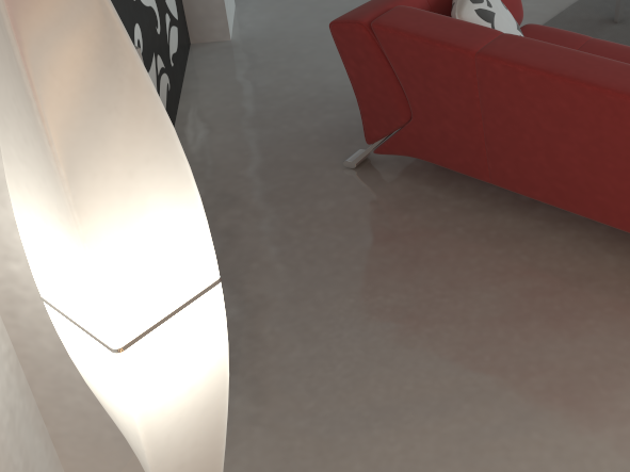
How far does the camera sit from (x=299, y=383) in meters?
2.90

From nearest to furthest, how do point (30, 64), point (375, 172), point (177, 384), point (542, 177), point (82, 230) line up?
point (30, 64)
point (82, 230)
point (177, 384)
point (542, 177)
point (375, 172)

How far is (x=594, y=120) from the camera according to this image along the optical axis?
277 cm

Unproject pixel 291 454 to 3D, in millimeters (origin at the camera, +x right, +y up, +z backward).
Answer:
(-63, -612, -2699)

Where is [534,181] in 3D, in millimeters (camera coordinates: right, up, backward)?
(744, 184, -3152)

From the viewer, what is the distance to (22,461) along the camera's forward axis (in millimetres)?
2114

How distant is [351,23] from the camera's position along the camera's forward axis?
10.4ft

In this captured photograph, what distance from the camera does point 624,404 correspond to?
2.70m

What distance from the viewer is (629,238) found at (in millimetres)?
3258

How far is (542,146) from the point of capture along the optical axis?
3.00 meters

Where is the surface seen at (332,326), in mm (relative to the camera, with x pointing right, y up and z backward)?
(57, -292, -3078)

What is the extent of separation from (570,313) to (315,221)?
3.34 ft

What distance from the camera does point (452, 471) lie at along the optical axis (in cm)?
259

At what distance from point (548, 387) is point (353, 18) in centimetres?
138

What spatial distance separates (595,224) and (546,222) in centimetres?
18

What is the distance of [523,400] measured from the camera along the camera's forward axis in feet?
9.03

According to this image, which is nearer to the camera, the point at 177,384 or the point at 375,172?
the point at 177,384

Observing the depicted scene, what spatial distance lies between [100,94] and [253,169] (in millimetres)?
2439

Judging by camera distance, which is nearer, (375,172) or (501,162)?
(501,162)

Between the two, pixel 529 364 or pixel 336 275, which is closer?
pixel 529 364

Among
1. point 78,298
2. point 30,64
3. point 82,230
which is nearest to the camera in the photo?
point 30,64

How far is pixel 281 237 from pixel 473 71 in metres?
0.96

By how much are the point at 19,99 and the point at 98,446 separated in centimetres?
118
